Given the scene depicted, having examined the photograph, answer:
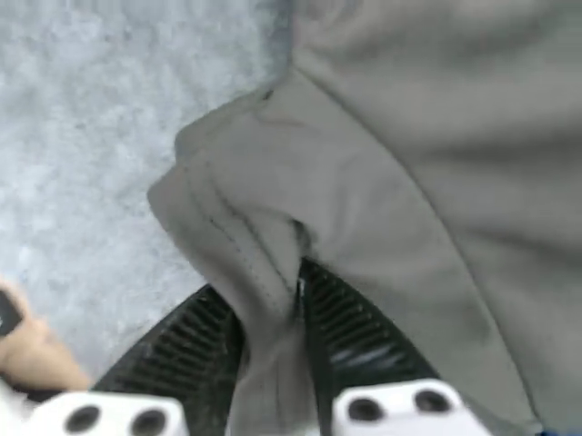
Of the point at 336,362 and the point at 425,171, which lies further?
the point at 425,171

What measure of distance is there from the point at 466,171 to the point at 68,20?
0.337 ft

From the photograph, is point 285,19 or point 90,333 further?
point 90,333

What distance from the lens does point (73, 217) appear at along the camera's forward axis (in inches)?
4.76

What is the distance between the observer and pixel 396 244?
0.119 meters

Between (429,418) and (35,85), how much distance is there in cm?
11.4

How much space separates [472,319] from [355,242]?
0.151ft

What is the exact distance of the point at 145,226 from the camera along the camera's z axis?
0.395 ft

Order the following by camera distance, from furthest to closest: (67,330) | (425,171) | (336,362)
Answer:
(67,330)
(425,171)
(336,362)

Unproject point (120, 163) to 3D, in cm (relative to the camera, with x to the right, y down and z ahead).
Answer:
(-4.5, -1.3, 11.2)

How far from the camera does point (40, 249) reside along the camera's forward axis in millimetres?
127

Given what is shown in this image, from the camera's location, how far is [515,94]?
96 mm

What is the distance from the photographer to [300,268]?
122 mm

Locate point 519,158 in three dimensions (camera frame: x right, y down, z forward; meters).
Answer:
(0.058, -0.014, 0.104)

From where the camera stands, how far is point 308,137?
0.107 m

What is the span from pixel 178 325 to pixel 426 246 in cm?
7.1

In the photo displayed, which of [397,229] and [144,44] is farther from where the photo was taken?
[397,229]

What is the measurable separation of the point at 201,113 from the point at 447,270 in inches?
3.24

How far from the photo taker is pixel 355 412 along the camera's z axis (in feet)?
0.248

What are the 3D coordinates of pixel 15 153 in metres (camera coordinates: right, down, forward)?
(-0.073, -0.016, 0.112)

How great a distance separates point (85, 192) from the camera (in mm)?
117

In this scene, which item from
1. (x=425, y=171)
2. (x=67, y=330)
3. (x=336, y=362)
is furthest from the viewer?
(x=67, y=330)

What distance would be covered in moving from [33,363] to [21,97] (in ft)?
0.333
